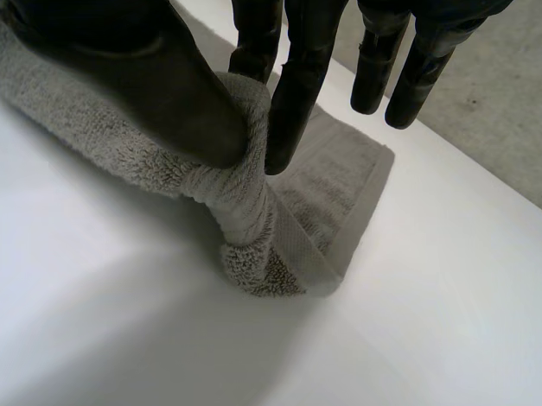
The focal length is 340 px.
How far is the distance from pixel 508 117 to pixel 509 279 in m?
0.317

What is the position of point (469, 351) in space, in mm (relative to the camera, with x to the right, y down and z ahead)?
(176, 131, 301)

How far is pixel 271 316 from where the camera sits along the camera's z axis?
9.64 inches

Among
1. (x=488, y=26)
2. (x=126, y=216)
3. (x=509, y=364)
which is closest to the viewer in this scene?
(x=126, y=216)

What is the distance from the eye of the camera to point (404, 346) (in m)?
0.277

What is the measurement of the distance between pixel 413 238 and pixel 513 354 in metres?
0.135

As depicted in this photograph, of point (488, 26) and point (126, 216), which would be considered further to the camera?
point (488, 26)

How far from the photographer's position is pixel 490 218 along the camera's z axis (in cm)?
47.4

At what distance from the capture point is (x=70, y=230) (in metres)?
0.227

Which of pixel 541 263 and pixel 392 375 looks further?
pixel 541 263

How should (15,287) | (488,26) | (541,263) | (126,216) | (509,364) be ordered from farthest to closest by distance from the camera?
1. (488,26)
2. (541,263)
3. (509,364)
4. (126,216)
5. (15,287)

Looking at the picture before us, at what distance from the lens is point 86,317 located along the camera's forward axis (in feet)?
0.657

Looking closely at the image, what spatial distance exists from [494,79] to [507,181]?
0.576 feet

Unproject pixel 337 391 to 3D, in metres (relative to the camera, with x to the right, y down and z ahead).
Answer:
(0.045, 0.128, 0.231)

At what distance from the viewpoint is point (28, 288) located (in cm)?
19.7

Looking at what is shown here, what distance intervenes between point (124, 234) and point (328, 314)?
0.536 feet

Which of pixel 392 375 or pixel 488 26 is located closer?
pixel 392 375

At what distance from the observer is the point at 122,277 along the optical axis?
221mm

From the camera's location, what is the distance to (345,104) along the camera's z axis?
1.814 ft

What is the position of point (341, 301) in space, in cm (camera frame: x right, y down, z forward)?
(5.7, 8.0, 27.9)

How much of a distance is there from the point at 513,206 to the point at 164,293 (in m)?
0.550

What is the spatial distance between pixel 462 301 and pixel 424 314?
2.28 inches

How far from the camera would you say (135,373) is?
193 millimetres
